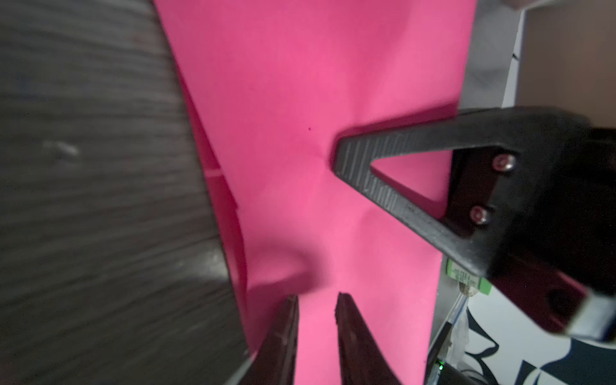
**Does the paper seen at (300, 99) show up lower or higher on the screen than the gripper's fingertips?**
higher

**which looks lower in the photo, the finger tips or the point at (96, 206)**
the finger tips

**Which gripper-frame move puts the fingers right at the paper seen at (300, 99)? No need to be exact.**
left: 0 inches; up: 3 inches; forward: 0 inches

